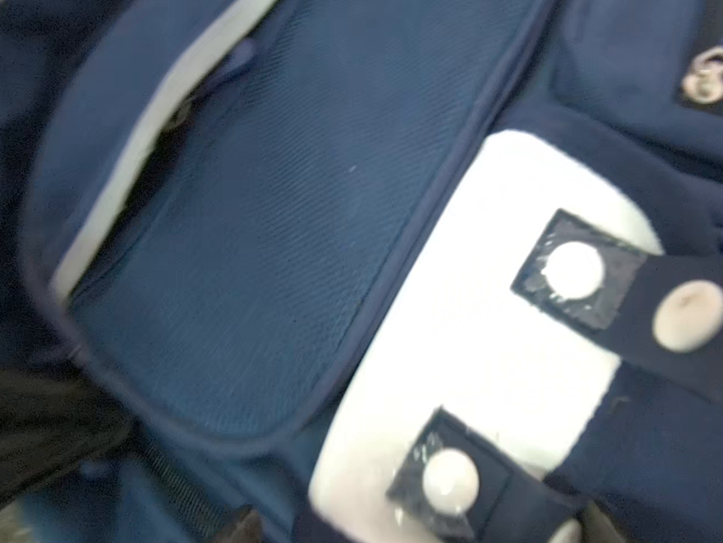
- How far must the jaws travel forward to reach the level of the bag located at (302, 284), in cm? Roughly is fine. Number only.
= 4
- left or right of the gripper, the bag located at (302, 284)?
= left
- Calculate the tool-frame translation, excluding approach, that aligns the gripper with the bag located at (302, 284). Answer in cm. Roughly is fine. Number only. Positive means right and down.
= -3, -4
